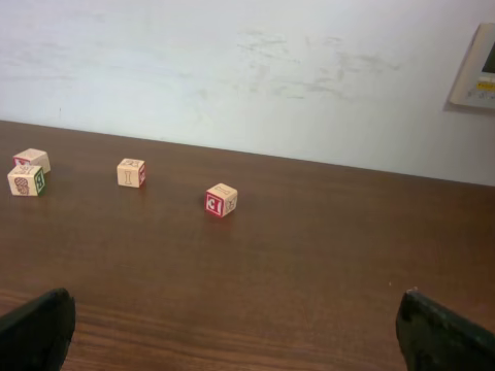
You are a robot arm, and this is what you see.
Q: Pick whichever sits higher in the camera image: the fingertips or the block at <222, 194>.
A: The block at <222, 194>
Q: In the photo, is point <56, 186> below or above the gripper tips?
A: Above
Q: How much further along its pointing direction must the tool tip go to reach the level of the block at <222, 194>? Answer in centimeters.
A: 31.3 cm
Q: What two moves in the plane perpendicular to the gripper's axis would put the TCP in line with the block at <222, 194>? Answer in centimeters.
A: Left: 1.8 cm, down: 11.8 cm
